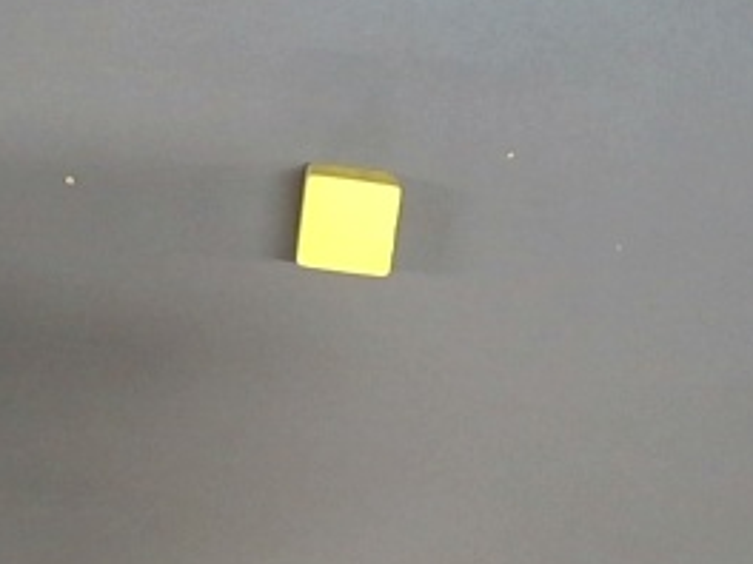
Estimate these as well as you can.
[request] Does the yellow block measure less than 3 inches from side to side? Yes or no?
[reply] Yes
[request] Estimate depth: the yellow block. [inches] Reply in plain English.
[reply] Seen from the camera, the yellow block lies at a depth of 22.3 inches.
